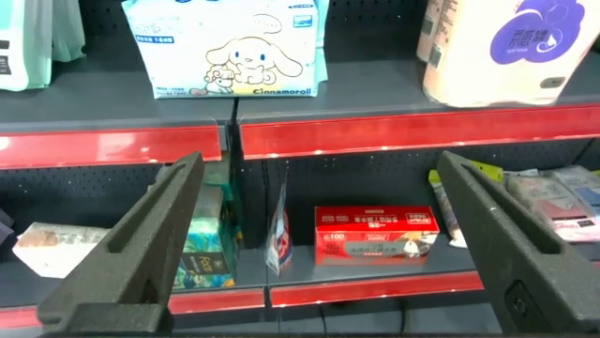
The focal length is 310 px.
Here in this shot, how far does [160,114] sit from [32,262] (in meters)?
0.51

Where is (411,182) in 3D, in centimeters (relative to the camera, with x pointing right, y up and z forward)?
(29.6, -2.3, 82.1)

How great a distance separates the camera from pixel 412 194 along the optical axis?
0.80 meters

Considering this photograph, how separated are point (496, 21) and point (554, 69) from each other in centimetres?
9.9

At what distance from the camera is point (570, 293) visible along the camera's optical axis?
0.229ft

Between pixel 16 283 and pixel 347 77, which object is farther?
pixel 16 283

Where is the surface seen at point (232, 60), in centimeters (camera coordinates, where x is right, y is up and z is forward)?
(-7.4, 12.5, 33.8)

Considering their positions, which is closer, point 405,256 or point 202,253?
point 202,253

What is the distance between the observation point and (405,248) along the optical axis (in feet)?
2.04

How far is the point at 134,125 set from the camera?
1.095 ft

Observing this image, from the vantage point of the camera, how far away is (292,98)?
379mm

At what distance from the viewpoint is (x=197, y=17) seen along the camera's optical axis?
313 mm

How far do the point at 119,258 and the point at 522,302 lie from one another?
0.11m

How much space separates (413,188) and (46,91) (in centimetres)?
77.0

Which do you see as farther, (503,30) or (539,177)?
(539,177)

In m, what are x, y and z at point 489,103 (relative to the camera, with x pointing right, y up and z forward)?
(0.219, 0.081, 0.355)

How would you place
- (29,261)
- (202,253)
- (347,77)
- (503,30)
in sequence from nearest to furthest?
(503,30)
(347,77)
(202,253)
(29,261)

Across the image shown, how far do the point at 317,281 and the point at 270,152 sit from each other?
378 millimetres

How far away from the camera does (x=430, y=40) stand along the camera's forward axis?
0.42 m

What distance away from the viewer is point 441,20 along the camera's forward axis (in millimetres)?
339

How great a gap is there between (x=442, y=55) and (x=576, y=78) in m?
0.20

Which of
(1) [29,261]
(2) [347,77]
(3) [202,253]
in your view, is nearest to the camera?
(2) [347,77]

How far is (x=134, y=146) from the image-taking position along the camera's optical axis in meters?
0.34
